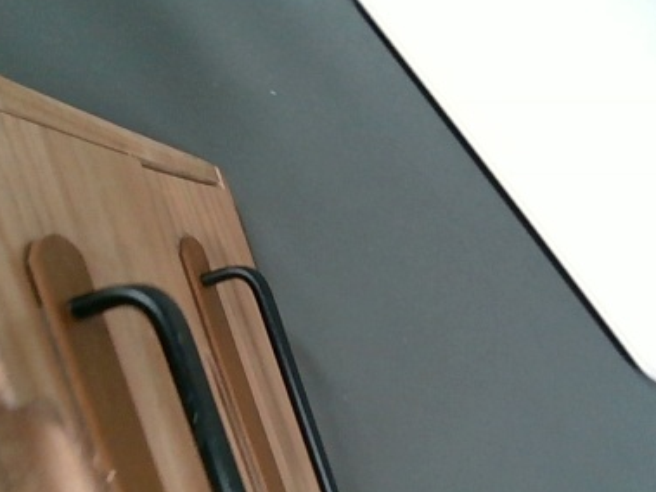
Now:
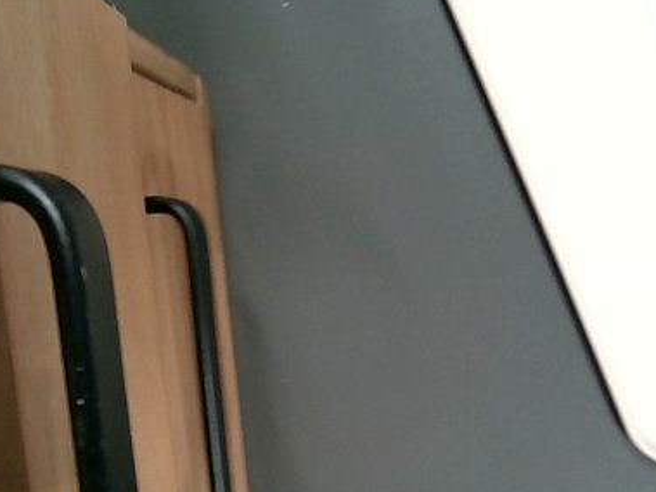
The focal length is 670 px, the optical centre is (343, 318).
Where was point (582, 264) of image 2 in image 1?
[564, 238]
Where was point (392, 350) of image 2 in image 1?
[427, 348]
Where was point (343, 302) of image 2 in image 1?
[377, 318]
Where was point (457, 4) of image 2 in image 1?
[410, 58]
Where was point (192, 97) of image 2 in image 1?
[217, 184]
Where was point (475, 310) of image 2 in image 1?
[487, 298]
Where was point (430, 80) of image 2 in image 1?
[403, 123]
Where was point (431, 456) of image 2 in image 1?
[482, 428]
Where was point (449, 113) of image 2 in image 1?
[425, 145]
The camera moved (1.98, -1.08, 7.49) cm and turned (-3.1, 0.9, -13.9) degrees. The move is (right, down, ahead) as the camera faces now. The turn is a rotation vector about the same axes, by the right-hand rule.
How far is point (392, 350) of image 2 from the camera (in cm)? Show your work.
In image 1: (427, 348)
Lens distortion: small
With the camera's turn undone = (427, 348) rotated by (3.1, -0.9, 13.9) degrees = (411, 330)
Shift in y = 330 - 350 = -20 px
Pixels from centre = 330 - 318 = 12 px
Depth = (focal length * move down - pixels from centre * move ahead) / shift = (670 * (-1.08) - 12 * 7.49) / (-20) = (-723.6 - 89.88) / (-20) = -813.48 / (-20) = 40.7 cm
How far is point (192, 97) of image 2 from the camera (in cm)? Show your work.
In image 1: (217, 184)
Lens distortion: small
With the camera's turn undone = (217, 184) rotated by (3.1, -0.9, 13.9) degrees = (245, 118)
Shift in x = 245 - 192 = 53 px
Pixels from centre = 245 - 343 = -98 px
Depth = (focal length * move right - pixels from centre * move ahead) / shift = (670 * 1.98 - (-98) * 7.49) / 53 = (1326.6 - (-734.02)) / 53 = 2060.62 / 53 = 38.9 cm
